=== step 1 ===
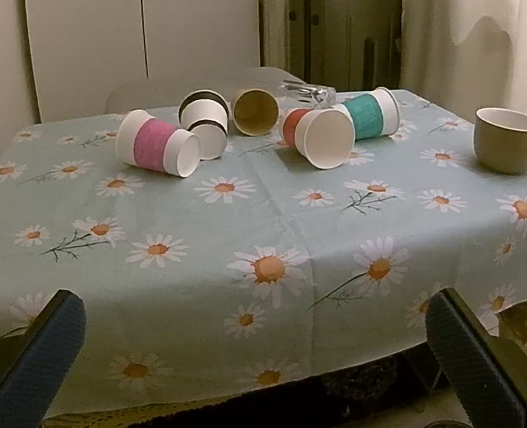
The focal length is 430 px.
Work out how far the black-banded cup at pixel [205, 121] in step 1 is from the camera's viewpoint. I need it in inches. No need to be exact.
21 inches
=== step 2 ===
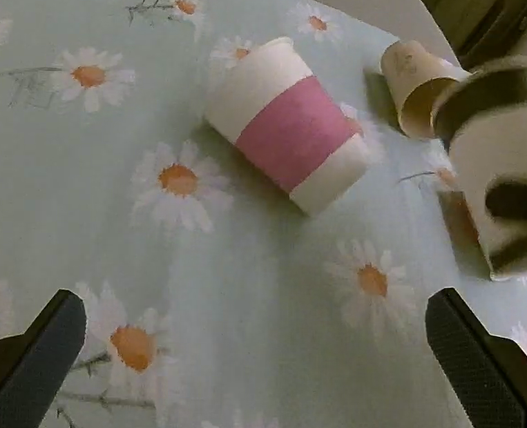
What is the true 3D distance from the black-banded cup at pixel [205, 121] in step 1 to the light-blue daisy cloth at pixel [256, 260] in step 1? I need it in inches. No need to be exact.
9 inches
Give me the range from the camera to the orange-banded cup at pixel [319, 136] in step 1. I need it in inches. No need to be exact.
20 inches
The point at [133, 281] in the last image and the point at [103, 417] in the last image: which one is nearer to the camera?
the point at [103, 417] in the last image
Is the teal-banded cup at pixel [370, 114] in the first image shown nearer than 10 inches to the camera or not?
nope
